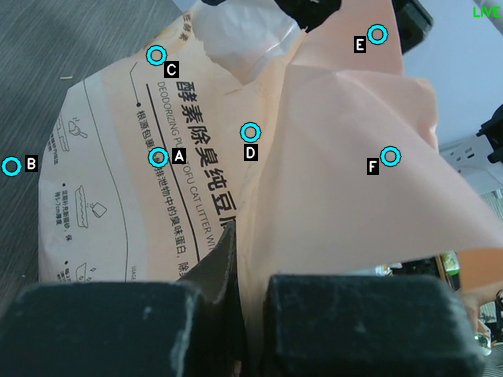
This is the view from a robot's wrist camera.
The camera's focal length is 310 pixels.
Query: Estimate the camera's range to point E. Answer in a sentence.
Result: The scene depth at point E is 11.2cm.
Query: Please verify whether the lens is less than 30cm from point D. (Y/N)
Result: Y
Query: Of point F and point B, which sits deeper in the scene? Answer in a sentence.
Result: When point F and point B are compared by camera distance, the farther is point B.
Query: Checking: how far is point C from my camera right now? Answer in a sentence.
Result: From where the picture was taken, point C is about 17.5cm away.
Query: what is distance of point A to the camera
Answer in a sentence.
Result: The distance between the lens and point A is 16.3cm.
